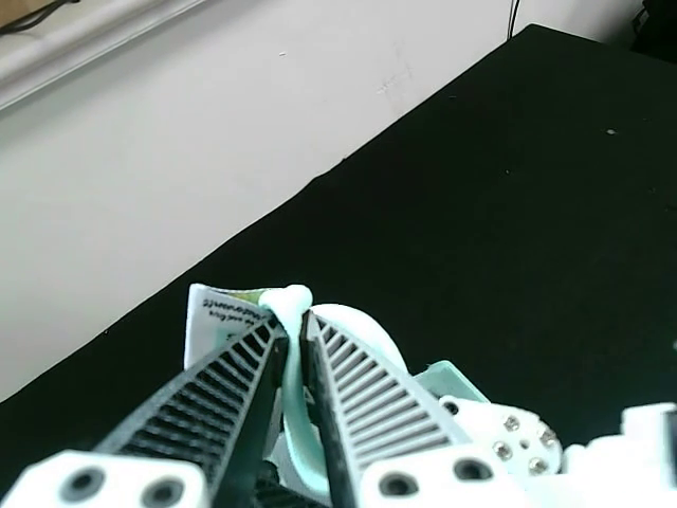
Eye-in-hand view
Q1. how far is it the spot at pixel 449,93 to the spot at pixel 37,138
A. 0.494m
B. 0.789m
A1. A.

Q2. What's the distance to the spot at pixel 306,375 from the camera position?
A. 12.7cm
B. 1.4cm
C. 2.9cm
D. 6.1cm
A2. A.

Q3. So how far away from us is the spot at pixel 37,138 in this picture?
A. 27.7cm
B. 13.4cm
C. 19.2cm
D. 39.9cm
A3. D.

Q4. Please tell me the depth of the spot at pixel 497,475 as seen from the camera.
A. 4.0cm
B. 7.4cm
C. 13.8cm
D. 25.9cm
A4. B.

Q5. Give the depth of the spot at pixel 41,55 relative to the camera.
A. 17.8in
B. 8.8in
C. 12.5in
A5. C.

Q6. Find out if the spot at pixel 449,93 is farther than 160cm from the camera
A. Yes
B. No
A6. B.

